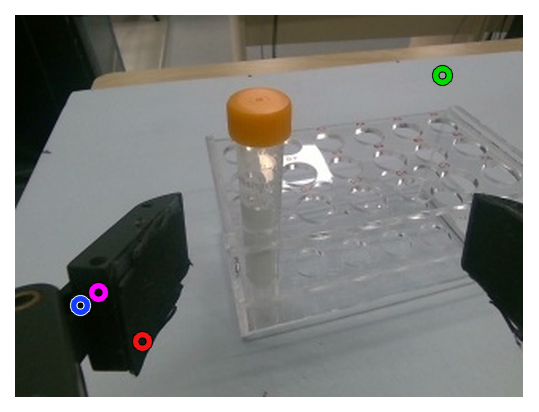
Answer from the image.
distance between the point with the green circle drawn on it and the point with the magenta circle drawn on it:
47 cm
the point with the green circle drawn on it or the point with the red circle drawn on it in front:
the point with the red circle drawn on it
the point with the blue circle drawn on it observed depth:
7 cm
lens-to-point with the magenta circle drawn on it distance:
7 cm
